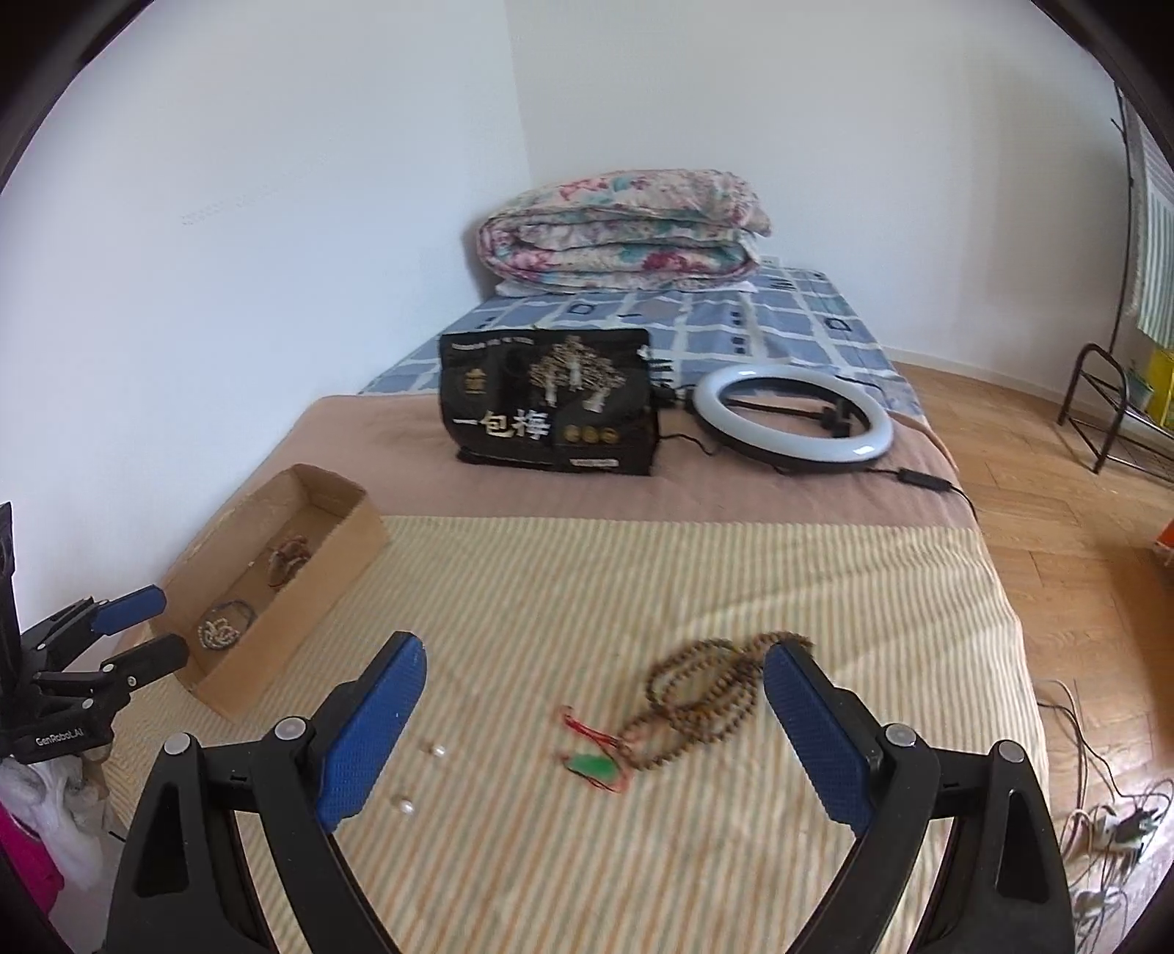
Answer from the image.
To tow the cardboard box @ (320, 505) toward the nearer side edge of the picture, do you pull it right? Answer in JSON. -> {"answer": "no"}
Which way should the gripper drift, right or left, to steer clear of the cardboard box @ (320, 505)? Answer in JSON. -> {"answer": "right"}
